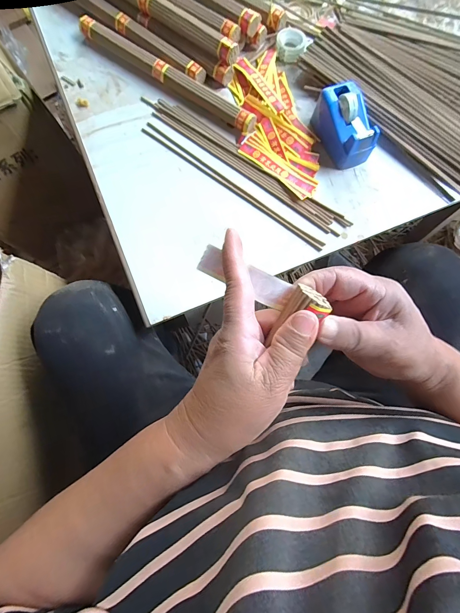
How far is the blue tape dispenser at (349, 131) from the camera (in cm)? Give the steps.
Edges: (324, 88), (361, 164)
Physical size ≈ 11.9 cm
Size in the image = sqrt((361 - 324)^2 + (164 - 88)^2) = 85 px
Focal length ≈ 300 px
Distance = focal length * physical size / size in the image = 300 * 11.9 / 85 = 42.0 cm
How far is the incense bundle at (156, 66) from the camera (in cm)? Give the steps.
Edges: (79, 24), (254, 127)
Physical size ≈ 30.9 cm
Size in the image = sqrt((254 - 79)^2 + (127 - 24)^2) = 203 px
Distance = focal length * physical size / size in the image = 300 * 30.9 / 203 = 45.7 cm
